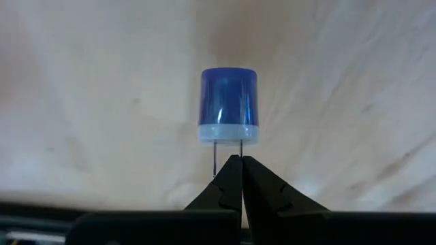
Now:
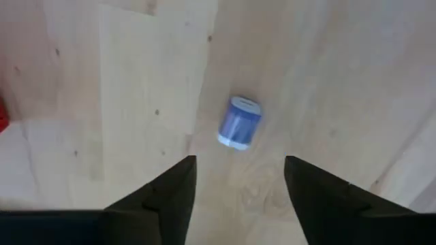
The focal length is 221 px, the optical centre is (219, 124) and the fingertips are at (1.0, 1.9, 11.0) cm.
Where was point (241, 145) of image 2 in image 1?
[247, 128]
